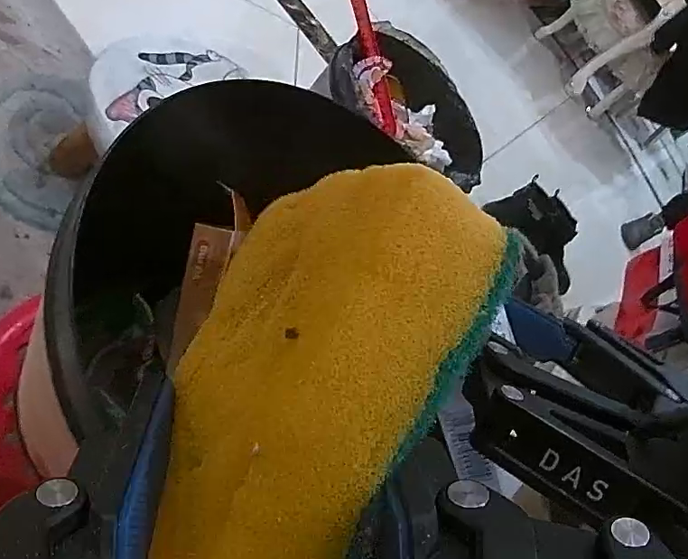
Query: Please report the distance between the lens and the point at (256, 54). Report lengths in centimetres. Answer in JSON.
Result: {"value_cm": 100.8}
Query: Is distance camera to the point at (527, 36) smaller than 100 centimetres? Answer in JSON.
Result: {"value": false}
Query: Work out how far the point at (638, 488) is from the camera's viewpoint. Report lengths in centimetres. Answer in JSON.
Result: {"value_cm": 12.2}
